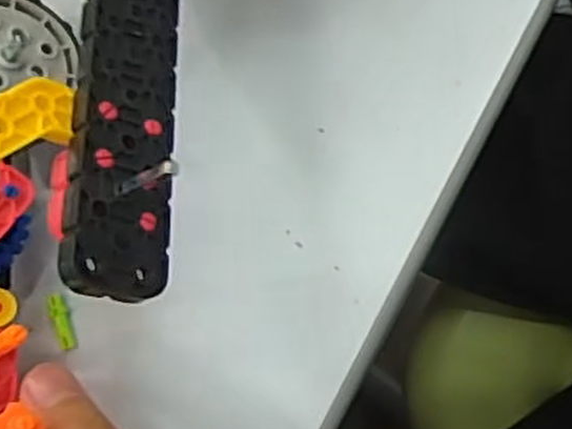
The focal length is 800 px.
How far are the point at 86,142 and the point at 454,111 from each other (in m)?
0.13

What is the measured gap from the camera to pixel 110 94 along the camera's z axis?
0.20 meters

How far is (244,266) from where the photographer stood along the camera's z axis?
0.909 ft

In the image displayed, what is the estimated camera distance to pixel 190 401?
27.2 centimetres

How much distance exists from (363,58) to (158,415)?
140 millimetres

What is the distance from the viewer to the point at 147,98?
21.0cm

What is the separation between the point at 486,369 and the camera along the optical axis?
0.53 metres

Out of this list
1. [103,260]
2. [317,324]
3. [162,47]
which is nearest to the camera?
[103,260]

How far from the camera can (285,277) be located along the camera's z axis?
10.83 inches

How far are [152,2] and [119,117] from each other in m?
0.04

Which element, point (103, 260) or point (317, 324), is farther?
point (317, 324)

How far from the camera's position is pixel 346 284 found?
27.2 cm

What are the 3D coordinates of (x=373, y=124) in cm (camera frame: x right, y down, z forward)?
(3.1, -3.2, 28.0)

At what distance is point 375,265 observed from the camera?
0.894 feet

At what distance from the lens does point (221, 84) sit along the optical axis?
0.954 ft

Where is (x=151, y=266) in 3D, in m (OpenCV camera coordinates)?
(-0.032, 0.012, 0.198)

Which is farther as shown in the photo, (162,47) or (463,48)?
(463,48)

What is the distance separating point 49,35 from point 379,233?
0.410ft

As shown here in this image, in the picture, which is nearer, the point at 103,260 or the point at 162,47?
the point at 103,260

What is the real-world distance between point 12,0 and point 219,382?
0.454 ft

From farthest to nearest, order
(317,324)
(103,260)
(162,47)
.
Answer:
(317,324) → (162,47) → (103,260)

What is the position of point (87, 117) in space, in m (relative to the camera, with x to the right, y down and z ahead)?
(-0.046, -0.023, 0.197)

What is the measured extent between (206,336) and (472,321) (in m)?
0.31
